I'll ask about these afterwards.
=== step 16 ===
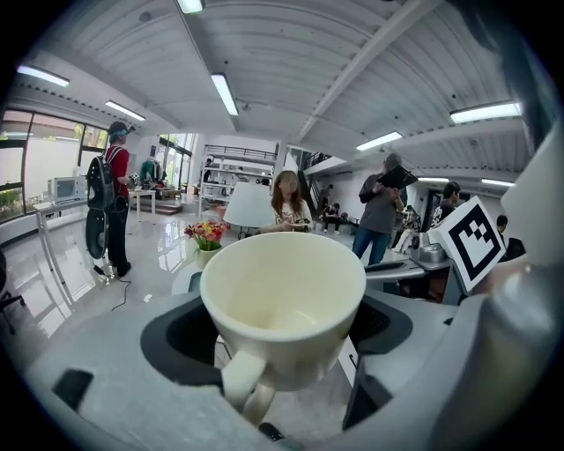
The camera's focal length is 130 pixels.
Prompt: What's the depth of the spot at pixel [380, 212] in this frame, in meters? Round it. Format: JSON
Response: {"result_m": 1.2}

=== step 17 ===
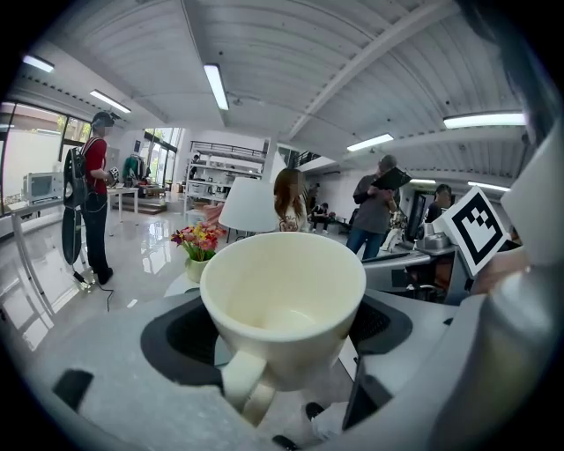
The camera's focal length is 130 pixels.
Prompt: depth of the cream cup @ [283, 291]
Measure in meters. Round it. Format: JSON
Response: {"result_m": 0.1}

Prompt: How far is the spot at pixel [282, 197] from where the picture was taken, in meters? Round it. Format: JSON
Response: {"result_m": 1.0}

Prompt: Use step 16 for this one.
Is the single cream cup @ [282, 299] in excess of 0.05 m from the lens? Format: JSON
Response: {"result": true}

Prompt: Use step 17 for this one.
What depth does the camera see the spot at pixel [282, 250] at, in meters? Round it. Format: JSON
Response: {"result_m": 0.1}

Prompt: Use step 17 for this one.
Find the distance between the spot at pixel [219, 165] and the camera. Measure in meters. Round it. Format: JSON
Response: {"result_m": 3.1}

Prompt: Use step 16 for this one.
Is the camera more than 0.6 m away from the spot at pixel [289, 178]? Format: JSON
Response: {"result": true}

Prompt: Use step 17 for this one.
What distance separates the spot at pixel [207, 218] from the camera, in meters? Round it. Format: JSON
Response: {"result_m": 2.2}

